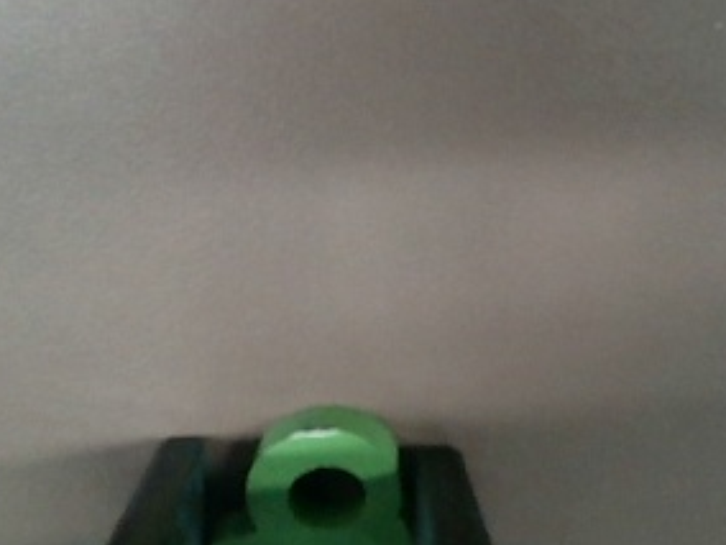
**Guess how far point (364,154) is from the lens.**
14 centimeters

**Does point (691,231) fall at a range of less than 20 centimeters from the camera?**
Yes

**Say which is nearer to the lens: point (433,21) or point (251,431).**
Point (433,21)

**How far is it from point (433,21) over to point (111,323)?**
7 centimeters

**What distance separates point (269,372) from the camera?**
16 centimeters

**Find the real distance, not the image one, between point (691,231) and point (251,431).**
7 centimeters

